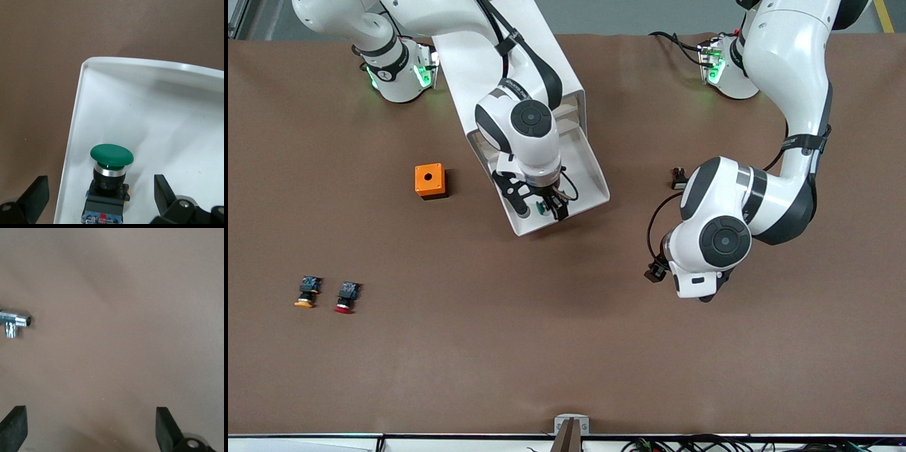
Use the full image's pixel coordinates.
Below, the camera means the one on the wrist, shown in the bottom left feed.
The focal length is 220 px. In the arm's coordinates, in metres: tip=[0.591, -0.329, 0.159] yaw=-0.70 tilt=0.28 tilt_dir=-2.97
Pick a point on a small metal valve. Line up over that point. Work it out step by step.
Small metal valve: at (13, 319)
Where the gripper would land: (118, 345)
Gap right in the image ≈ -0.151 m
Gap up in the image ≈ 0.039 m
Image right, in the arm's axes = (cos(yaw), sin(yaw)) = (cos(-0.70), sin(-0.70)) = (0.765, -0.644)
Image up, in the arm's axes = (-sin(yaw), cos(yaw)) = (0.644, 0.765)
Move = gap right × image right + gap up × image up = -0.151 × (0.765, -0.644) + 0.039 × (0.644, 0.765) = (-0.090, 0.127) m
Target = tip + move = (0.591, -0.329) + (-0.090, 0.127) = (0.501, -0.202) m
Distance to move = √((-0.090)² + 0.127²) = 0.156 m
Lined up to begin with (within 0.02 m)? 0.156 ≥ 0.02, so no
